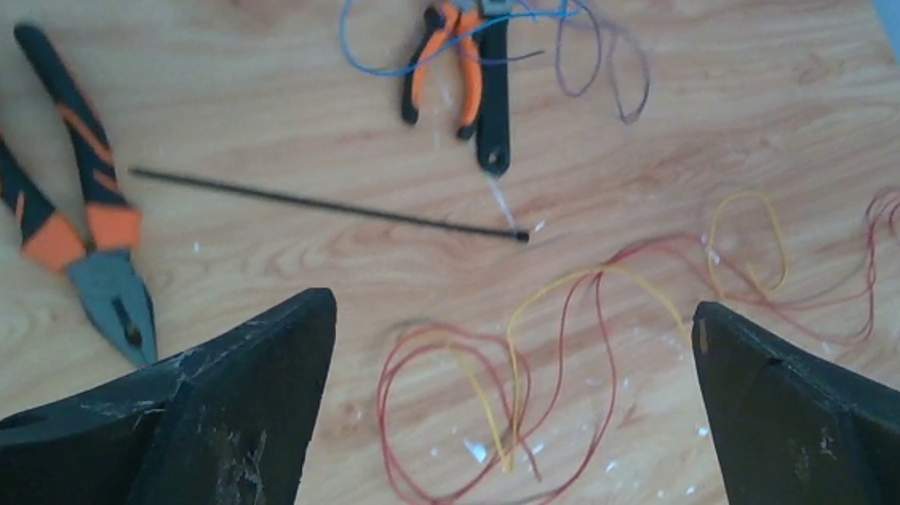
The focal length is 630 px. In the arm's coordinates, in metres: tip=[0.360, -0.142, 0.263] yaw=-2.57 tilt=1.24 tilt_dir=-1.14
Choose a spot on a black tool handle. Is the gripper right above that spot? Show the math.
Black tool handle: at (494, 119)
Spot straight below the gripper: (353, 386)
Error right in the picture ≈ 0.078 m
Error up in the picture ≈ 0.191 m
Picture right, in the arm's axes = (cos(yaw), sin(yaw)) = (cos(-2.57), sin(-2.57)) = (-0.841, -0.541)
Picture up, in the arm's axes = (-sin(yaw), cos(yaw)) = (0.541, -0.841)
Move = error right × picture right + error up × picture up = 0.078 × (-0.841, -0.541) + 0.191 × (0.541, -0.841) = (0.038, -0.203) m
Target = tip + move = (0.360, -0.142) + (0.038, -0.203) = (0.398, -0.345) m
Distance to move = √(0.038² + (-0.203)²) = 0.207 m
Lined up (within 0.02 m)? 0.207 ≥ 0.02, so no
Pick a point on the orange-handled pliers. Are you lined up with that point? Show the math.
Orange-handled pliers: at (451, 19)
Spot straight below the gripper: (353, 386)
Error right in the picture ≈ 0.036 m
Error up in the picture ≈ 0.254 m
Picture right, in the arm's axes = (cos(yaw), sin(yaw)) = (cos(-2.57), sin(-2.57)) = (-0.841, -0.541)
Picture up, in the arm's axes = (-sin(yaw), cos(yaw)) = (0.541, -0.841)
Move = error right × picture right + error up × picture up = 0.036 × (-0.841, -0.541) + 0.254 × (0.541, -0.841) = (0.107, -0.233) m
Target = tip + move = (0.360, -0.142) + (0.107, -0.233) = (0.467, -0.375) m
Distance to move = √(0.107² + (-0.233)²) = 0.256 m
Lined up (within 0.02 m)? 0.256 ≥ 0.02, so no
